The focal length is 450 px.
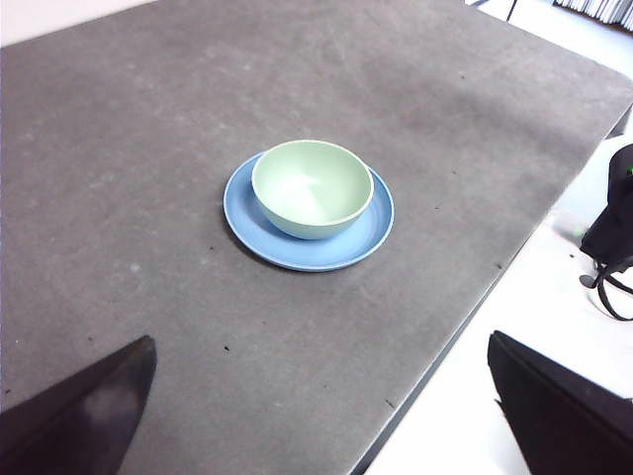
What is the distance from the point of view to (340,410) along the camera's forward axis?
0.400 meters

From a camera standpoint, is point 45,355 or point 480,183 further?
point 480,183

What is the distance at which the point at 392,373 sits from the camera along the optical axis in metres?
0.428

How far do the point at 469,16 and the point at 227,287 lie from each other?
0.833 metres

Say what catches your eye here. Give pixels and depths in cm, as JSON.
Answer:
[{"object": "bowl", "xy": [312, 186], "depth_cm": 55.9}, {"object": "table", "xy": [148, 148], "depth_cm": 59.0}]

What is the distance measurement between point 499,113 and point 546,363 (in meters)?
0.720

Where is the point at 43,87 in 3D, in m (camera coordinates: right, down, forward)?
(-0.403, -0.216, 0.646)

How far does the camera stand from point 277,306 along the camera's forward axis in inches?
18.07

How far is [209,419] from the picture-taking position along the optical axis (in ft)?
1.255

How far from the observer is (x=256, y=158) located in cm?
56.7

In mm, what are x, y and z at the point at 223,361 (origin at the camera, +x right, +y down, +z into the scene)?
(-93, 114, 415)

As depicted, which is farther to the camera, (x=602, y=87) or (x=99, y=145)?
(x=602, y=87)

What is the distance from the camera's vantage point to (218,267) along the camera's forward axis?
0.481 metres

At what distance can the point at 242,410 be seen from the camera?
39.0 centimetres

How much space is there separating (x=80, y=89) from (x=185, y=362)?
1.529 feet

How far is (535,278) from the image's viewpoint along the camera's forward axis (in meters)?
0.525

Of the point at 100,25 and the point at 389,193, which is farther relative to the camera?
the point at 100,25

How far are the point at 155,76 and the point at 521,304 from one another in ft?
1.995
